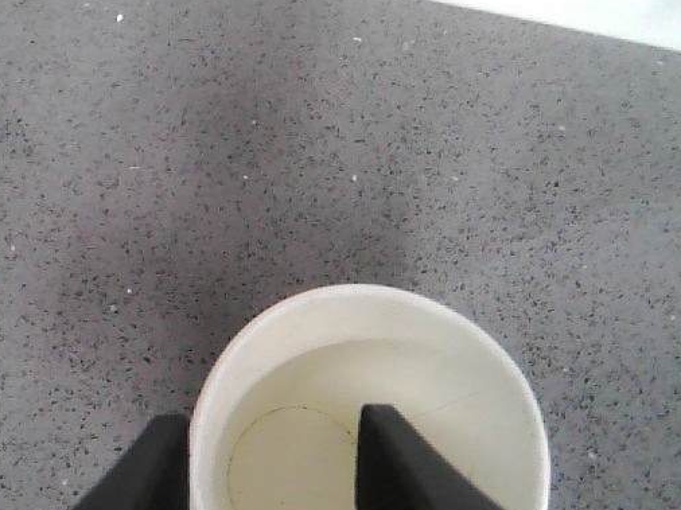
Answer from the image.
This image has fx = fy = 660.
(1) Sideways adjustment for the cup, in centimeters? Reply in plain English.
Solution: Roughly 2.1 centimeters right for the cup.
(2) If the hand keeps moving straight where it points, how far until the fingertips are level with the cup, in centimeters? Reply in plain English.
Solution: 8.6 centimeters along the approach axis.
